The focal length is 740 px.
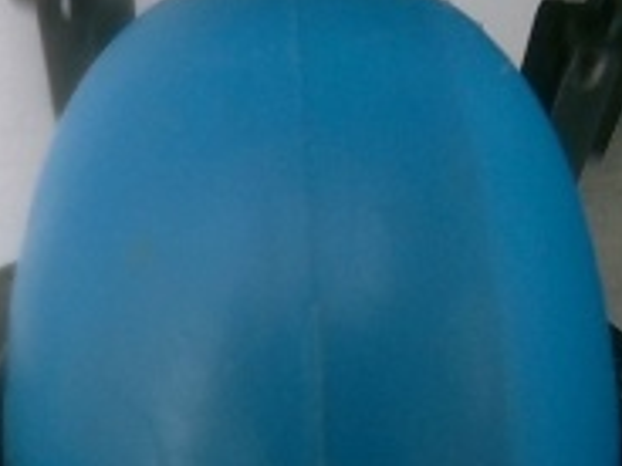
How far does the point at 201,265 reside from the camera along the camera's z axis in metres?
0.07

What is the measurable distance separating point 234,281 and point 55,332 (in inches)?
0.74

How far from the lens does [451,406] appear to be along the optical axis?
0.224 ft

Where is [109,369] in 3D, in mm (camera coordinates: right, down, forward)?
(-19, 13, 67)

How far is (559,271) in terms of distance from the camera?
0.247 ft

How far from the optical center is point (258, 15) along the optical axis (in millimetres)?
82

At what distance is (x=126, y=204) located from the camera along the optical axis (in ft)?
0.23

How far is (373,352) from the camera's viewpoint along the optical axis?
6.8cm

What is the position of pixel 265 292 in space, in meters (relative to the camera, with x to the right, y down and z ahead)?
(-0.004, 0.006, 0.068)

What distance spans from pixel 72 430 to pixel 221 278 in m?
0.02

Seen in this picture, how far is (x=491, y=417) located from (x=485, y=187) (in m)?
0.02

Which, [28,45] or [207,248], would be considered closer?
[207,248]

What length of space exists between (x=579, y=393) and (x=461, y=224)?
19mm

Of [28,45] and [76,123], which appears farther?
[28,45]

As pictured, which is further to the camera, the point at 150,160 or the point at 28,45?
the point at 28,45

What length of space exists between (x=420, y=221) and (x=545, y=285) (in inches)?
0.53

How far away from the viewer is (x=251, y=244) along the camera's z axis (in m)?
0.07

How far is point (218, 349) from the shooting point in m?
0.07

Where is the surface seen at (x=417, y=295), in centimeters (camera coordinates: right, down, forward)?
(0.9, 0.6, 7.0)

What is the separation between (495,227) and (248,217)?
23 mm

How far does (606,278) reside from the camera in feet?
1.24
